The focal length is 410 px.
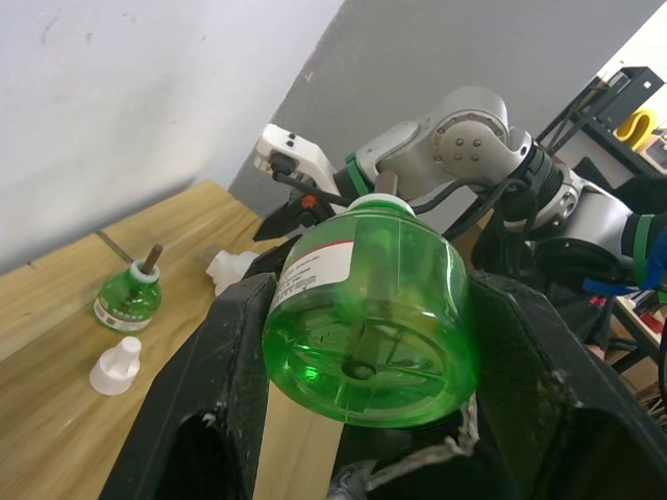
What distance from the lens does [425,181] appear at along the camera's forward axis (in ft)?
1.04

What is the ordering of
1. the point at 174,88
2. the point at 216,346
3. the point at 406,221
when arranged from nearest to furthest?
the point at 216,346, the point at 406,221, the point at 174,88

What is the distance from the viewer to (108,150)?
1.066 feet

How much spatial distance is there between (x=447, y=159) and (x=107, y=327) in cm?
27.4

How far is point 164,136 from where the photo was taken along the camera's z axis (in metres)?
0.40

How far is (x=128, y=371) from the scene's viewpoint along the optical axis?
26.9 cm

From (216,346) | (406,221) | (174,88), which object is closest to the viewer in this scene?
(216,346)

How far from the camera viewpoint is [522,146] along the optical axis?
0.29m

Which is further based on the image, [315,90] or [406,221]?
[315,90]

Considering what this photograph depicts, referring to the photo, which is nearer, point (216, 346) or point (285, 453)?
point (216, 346)

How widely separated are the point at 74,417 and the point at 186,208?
0.900 feet

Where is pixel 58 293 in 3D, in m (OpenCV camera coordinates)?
(-0.195, 0.035, 0.295)

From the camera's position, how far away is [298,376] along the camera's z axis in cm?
9.0

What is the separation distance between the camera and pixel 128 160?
0.36 m

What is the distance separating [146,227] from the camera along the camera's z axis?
406 mm

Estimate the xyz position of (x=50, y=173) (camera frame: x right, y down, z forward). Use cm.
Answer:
(-18.8, -4.8, 27.7)

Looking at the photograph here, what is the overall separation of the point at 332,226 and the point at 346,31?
61.3 cm

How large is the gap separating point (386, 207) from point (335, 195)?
204 mm

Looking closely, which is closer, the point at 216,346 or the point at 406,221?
the point at 216,346

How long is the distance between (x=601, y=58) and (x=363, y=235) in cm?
65.2

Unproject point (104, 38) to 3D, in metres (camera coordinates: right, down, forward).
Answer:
(-0.133, -0.121, 0.242)

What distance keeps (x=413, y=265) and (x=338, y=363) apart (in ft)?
0.08

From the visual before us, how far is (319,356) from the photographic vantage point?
0.09 m
